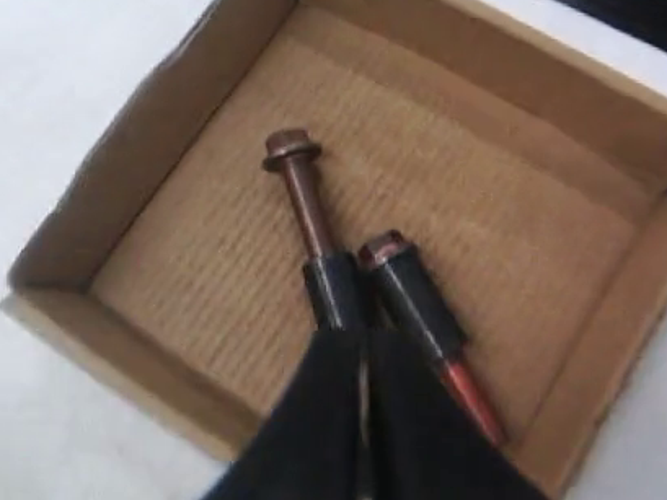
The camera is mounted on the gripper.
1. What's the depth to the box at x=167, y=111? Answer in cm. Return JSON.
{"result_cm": 26.9}
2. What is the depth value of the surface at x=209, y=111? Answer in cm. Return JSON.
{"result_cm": 28.9}
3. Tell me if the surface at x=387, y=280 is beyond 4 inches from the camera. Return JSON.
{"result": true}
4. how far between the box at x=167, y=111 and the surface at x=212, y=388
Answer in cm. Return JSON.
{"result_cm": 9.4}
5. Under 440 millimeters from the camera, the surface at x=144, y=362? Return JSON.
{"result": true}
